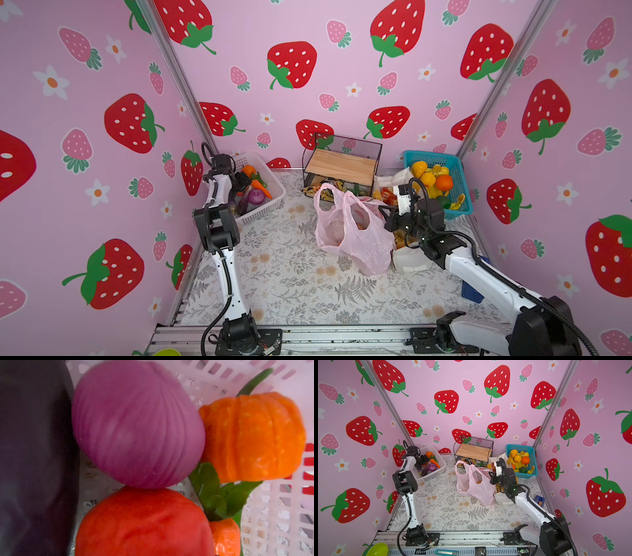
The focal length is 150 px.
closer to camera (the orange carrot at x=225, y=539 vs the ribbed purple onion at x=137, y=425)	ribbed purple onion
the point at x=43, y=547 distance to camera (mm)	65
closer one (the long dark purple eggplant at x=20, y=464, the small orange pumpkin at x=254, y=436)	long dark purple eggplant
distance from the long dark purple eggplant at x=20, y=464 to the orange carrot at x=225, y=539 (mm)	132
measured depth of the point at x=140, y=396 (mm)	64
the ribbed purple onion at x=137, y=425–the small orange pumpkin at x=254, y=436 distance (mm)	75
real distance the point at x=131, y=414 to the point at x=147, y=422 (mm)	7
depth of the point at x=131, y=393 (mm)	64
